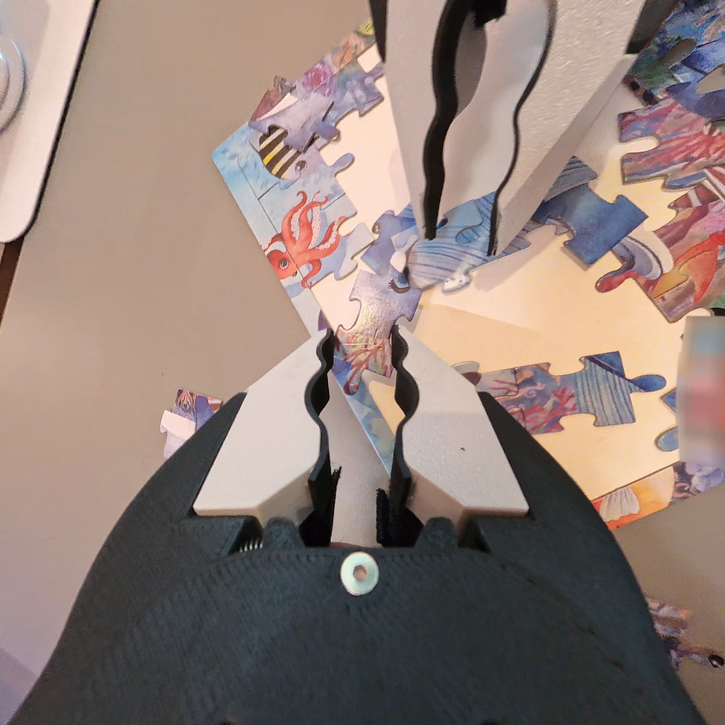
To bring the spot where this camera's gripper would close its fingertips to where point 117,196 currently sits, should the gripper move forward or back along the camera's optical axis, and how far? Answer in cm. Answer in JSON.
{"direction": "forward", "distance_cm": 6.7}

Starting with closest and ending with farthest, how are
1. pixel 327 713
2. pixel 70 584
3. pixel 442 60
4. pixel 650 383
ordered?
pixel 327 713 < pixel 442 60 < pixel 650 383 < pixel 70 584

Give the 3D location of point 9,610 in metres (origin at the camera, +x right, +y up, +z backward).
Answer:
(-0.262, -0.184, -0.226)

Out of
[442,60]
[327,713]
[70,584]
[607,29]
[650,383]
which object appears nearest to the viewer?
[327,713]

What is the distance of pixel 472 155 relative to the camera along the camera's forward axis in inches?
6.43

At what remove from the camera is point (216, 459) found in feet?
0.24

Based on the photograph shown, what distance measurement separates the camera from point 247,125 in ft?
0.65

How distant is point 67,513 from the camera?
0.713 feet

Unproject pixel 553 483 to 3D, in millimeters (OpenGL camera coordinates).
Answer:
(42, -27, -67)

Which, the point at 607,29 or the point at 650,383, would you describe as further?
the point at 650,383

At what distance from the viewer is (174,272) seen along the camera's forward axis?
205 mm

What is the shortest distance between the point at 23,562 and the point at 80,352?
0.530 ft

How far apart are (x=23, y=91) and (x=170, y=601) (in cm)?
39.6

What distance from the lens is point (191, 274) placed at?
20.2 cm

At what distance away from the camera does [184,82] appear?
8.23 inches

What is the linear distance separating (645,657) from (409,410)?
0.07m

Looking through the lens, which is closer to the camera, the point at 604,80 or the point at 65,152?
the point at 604,80

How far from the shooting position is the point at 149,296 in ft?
0.69

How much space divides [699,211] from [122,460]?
13.92 inches

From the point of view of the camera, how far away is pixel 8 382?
236 millimetres

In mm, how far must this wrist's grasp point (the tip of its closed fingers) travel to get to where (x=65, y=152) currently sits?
280

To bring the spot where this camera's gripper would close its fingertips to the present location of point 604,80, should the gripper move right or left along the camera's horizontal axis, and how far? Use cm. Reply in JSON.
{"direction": "right", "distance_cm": 6.4}

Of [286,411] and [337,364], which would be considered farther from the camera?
[337,364]

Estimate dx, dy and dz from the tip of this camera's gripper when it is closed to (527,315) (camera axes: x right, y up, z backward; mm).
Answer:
(84, 8, -3)

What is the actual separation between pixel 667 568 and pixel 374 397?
0.503 ft

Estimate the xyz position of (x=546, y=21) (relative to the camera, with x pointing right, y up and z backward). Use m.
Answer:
(0.095, 0.176, -0.157)

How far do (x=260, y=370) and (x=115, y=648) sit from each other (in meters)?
0.15
